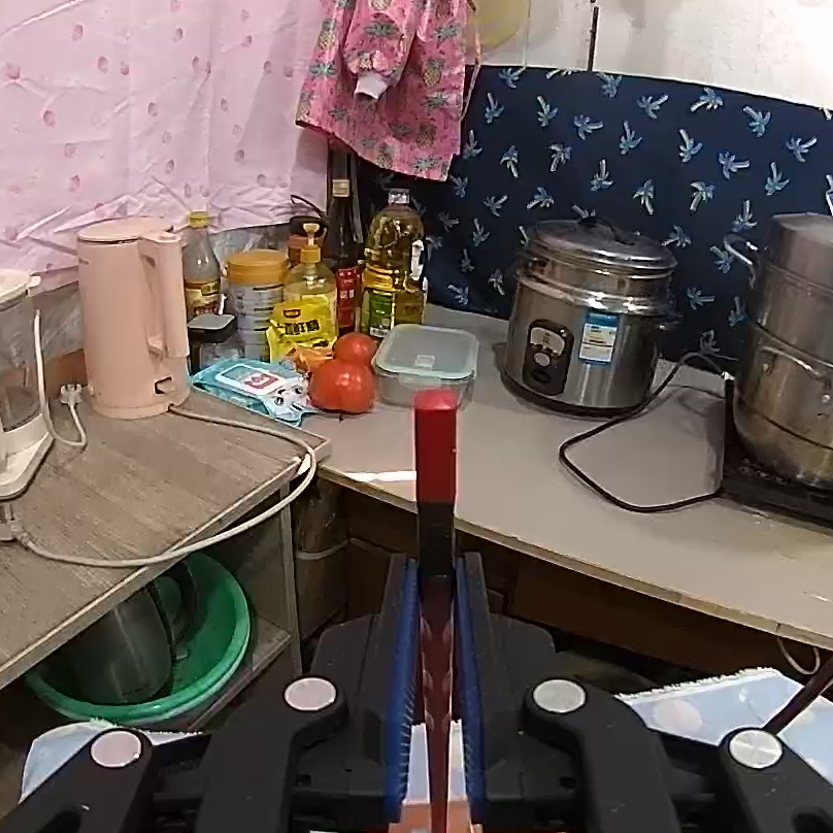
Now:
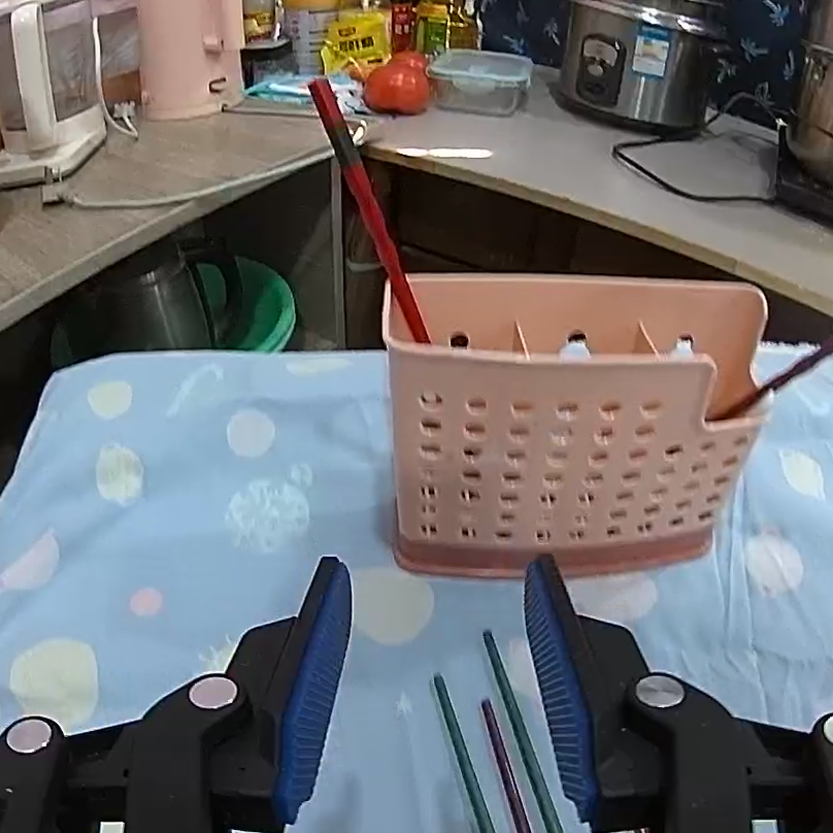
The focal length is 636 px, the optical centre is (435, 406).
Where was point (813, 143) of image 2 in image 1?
[759, 430]
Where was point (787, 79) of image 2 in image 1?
[732, 326]
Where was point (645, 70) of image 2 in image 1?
[592, 357]
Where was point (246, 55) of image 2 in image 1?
[191, 341]
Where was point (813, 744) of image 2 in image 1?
on the gripper
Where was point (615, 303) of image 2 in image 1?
hidden
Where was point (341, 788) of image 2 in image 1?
out of view
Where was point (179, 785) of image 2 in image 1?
on the gripper
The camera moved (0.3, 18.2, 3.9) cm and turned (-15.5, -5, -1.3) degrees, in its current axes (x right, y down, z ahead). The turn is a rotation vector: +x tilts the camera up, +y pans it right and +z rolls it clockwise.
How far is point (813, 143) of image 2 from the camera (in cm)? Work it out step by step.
In image 1: (759, 430)
Lens distortion: too large to triangulate
Depth by eye ≈ 65.9 cm
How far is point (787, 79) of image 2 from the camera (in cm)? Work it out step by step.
In image 1: (732, 326)
Lens distortion: too large to triangulate
Depth by eye ≈ 91.0 cm
